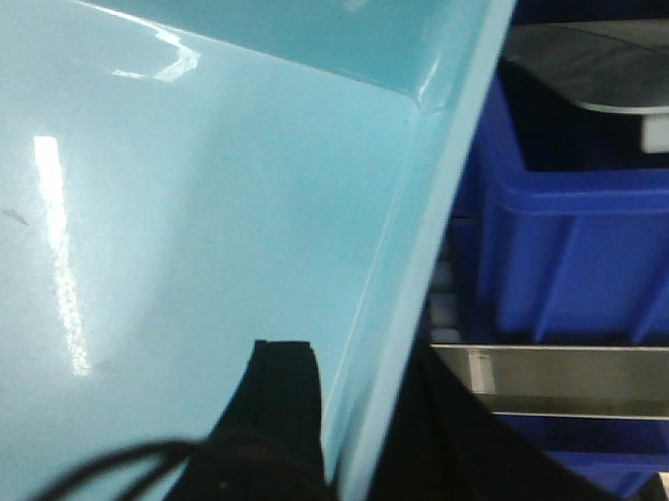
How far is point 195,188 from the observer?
194mm

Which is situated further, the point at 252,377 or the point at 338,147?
the point at 338,147

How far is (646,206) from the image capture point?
0.854 feet

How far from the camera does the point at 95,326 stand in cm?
18.6

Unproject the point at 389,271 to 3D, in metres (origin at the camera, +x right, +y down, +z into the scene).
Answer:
(0.015, 0.006, 0.146)

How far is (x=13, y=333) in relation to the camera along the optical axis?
18.1cm

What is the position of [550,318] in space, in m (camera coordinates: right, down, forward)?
(0.145, 0.046, 0.362)

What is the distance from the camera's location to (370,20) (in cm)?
18.0

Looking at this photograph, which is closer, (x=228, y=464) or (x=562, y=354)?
(x=228, y=464)

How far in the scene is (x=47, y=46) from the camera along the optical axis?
0.644 ft

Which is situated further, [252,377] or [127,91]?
[127,91]

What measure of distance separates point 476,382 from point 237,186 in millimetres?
287

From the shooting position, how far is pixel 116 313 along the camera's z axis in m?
0.187

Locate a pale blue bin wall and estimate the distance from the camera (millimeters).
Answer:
[187, 208], 194 millimeters

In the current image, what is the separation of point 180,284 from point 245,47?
92mm

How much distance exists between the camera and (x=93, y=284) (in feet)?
0.618

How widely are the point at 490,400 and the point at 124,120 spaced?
33.5 cm
